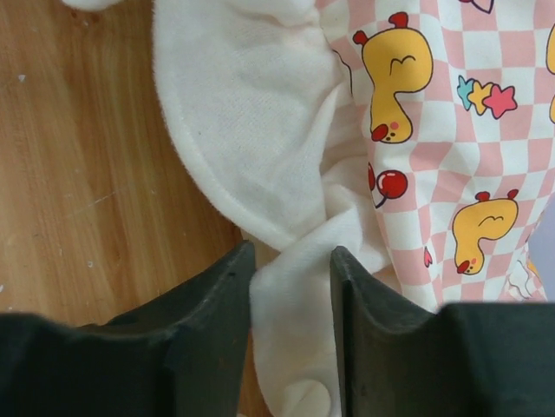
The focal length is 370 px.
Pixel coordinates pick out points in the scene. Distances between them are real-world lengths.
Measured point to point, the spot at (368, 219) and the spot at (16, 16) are 20.9 centimetres apart.
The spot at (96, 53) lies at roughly 22.9 centimetres from the camera.
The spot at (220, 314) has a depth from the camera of 9.6 centimetres.
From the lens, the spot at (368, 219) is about 15.7 centimetres away.
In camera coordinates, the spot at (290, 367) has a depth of 14.7 centimetres.
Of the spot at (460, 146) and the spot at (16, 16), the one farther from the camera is the spot at (16, 16).
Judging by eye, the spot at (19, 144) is 19.9 centimetres from the camera.
